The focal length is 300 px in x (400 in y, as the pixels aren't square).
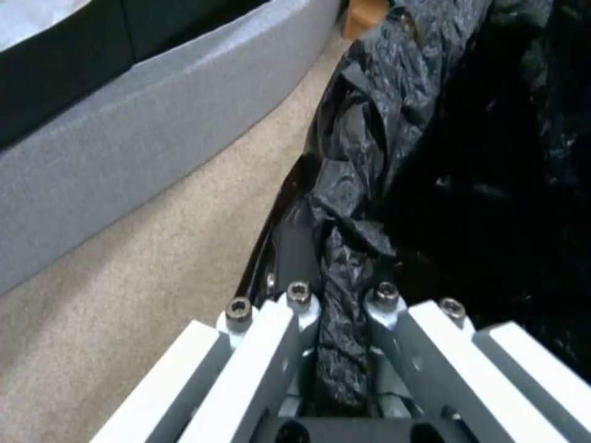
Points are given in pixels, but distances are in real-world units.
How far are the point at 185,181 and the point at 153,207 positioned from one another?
7.2 cm

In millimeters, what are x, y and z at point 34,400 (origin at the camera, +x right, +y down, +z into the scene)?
(-344, 177, 388)

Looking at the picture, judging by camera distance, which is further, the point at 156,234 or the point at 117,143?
the point at 156,234

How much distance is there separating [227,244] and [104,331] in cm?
21.1

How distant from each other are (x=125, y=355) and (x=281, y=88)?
0.52 m

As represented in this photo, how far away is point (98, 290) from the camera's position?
0.47 metres

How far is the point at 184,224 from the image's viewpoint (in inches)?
21.60

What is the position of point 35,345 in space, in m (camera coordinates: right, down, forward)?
(-0.369, 0.132, 0.418)

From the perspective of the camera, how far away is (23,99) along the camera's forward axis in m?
0.33

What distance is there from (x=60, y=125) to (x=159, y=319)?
0.24 m

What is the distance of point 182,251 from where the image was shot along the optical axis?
52.1 cm

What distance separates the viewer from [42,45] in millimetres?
325

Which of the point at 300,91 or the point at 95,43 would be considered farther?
the point at 300,91

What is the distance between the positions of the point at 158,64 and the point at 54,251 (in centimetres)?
27.5

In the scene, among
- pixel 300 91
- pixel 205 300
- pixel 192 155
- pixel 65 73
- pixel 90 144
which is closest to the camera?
pixel 65 73

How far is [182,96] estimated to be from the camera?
0.50m

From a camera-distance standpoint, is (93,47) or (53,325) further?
(53,325)

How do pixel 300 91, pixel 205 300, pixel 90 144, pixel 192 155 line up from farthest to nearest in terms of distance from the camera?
pixel 300 91, pixel 192 155, pixel 205 300, pixel 90 144

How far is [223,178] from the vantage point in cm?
61.2

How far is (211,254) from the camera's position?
529 millimetres

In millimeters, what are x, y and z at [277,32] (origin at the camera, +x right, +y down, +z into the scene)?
(-38, -292, 620)

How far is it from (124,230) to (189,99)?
0.21 meters

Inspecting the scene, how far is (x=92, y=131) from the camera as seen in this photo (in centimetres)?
41.4
